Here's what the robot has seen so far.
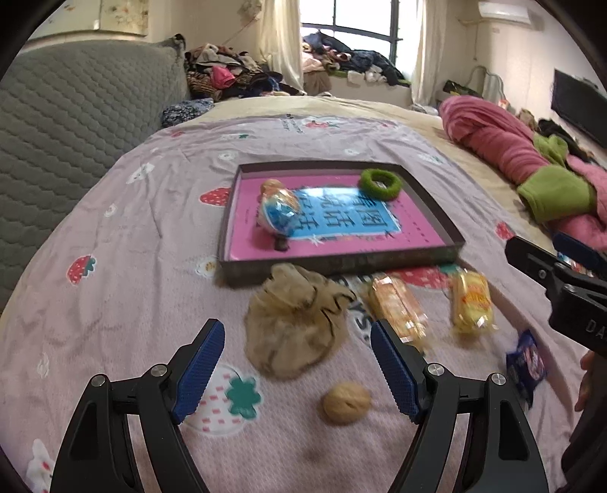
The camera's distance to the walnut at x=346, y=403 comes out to 5.5 in.
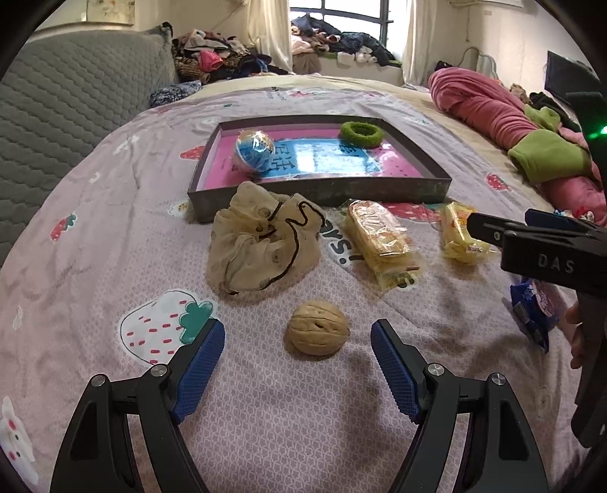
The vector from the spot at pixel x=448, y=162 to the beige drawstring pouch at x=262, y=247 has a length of 14.7 in.
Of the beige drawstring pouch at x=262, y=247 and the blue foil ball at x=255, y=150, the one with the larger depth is the blue foil ball.
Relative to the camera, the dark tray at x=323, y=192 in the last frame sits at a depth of 8.8 in.
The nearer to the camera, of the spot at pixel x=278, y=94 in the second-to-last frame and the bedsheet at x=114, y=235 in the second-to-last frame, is the bedsheet at x=114, y=235 in the second-to-last frame.
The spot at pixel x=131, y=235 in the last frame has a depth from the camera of 7.7 in.
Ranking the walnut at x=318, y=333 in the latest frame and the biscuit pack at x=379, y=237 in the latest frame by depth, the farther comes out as the biscuit pack.
